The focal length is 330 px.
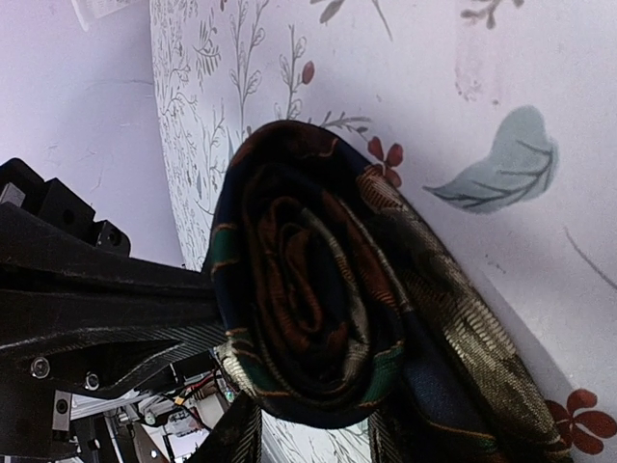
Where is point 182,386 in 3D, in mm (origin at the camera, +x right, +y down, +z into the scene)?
(-192, 237, 434)

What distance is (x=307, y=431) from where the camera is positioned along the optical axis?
0.622 feet

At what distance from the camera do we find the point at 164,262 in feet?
2.056

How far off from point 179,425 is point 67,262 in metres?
0.980

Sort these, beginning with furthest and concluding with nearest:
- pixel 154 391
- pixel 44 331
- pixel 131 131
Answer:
pixel 131 131 > pixel 154 391 > pixel 44 331

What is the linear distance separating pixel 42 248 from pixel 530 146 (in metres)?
0.103

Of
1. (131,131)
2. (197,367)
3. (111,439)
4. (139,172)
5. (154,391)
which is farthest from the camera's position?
(111,439)

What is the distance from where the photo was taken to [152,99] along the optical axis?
1.651 feet

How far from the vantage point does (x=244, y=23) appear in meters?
0.116

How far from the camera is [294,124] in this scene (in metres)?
0.077

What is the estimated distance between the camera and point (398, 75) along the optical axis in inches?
2.40

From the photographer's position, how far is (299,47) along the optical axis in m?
0.088

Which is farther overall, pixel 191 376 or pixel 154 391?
pixel 191 376

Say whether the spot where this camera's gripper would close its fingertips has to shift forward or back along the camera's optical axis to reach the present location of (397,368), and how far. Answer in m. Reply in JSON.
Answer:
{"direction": "back", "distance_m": 0.032}

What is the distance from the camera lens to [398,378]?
0.209 ft

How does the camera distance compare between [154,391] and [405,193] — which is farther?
[154,391]

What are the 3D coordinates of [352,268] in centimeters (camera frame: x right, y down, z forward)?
(0.9, 0.9, 7.2)

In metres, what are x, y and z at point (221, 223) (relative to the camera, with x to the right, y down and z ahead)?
(-0.018, -0.001, 0.064)

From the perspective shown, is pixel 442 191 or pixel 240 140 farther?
pixel 240 140

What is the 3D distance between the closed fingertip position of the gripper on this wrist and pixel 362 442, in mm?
51

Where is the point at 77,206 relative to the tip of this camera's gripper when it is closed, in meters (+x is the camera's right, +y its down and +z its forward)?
(-0.100, -0.062, 0.022)

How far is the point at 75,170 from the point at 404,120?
0.606 m

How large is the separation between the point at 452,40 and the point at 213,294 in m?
0.069

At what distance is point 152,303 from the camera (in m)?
0.063

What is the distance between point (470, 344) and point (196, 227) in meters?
0.325

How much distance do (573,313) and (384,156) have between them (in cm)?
5.0

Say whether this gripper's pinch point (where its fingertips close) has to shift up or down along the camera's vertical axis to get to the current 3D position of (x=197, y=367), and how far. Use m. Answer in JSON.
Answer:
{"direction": "down", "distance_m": 0.160}
